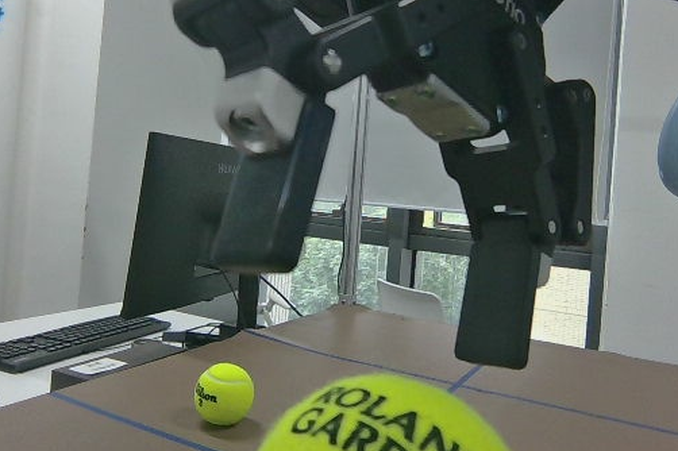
What's the minimum gripper opening that fits around the ball near (223, 389)?
Answer:
6.5 centimeters
